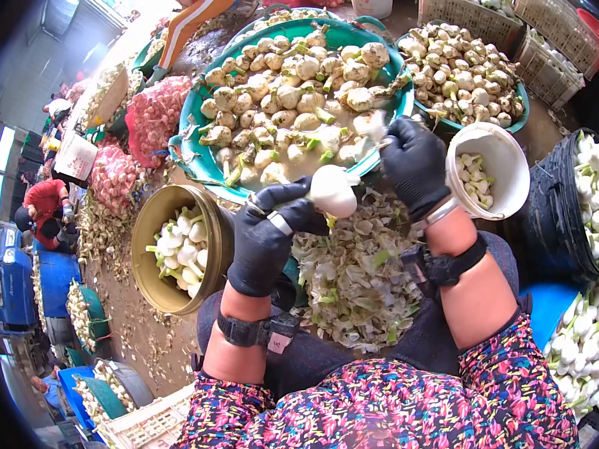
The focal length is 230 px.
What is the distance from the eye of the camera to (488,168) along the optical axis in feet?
1.823

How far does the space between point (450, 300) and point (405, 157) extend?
0.549 feet

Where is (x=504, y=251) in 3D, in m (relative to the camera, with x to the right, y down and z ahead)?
(0.285, 0.039, 0.227)

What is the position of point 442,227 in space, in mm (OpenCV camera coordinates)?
(142, 3, 199)

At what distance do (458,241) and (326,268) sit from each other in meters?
0.431

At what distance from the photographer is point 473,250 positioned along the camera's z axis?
188 millimetres

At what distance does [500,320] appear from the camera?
162 millimetres

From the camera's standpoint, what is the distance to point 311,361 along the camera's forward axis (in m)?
0.363

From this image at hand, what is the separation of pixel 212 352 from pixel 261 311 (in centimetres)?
9.5

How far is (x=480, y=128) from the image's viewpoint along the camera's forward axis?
444mm

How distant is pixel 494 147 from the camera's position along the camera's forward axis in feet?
1.573

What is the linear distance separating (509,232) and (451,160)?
0.351 m

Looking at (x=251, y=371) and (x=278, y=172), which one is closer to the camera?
(x=251, y=371)

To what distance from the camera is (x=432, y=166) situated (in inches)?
7.72

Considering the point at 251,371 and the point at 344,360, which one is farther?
the point at 344,360

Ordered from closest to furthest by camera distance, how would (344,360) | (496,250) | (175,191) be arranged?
1. (496,250)
2. (344,360)
3. (175,191)

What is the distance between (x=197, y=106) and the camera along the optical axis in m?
0.516

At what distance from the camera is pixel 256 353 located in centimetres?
26.8

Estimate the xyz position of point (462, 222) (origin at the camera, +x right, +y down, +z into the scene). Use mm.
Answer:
(167, -2, 194)

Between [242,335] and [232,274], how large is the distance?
7.6 centimetres

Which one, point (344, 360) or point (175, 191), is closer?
point (344, 360)

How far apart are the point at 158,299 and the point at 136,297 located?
26.81 inches

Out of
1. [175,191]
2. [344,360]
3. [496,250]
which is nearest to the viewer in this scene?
[496,250]
